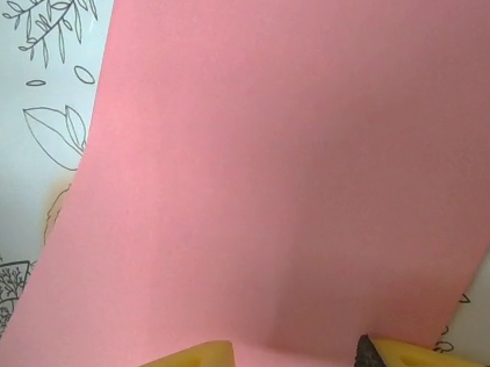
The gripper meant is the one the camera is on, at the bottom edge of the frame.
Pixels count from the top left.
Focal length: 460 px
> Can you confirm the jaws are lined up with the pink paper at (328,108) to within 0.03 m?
no
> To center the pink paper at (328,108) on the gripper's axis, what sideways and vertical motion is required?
0.005 m right, 0.048 m up
